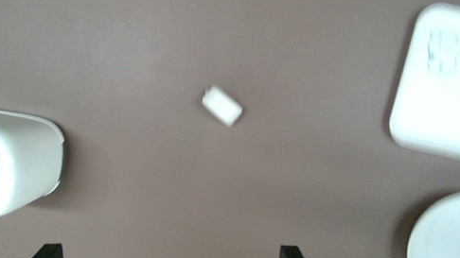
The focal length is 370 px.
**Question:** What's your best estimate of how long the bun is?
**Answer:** Around 6.9 centimeters

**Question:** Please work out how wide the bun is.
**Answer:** Around 4.1 centimeters

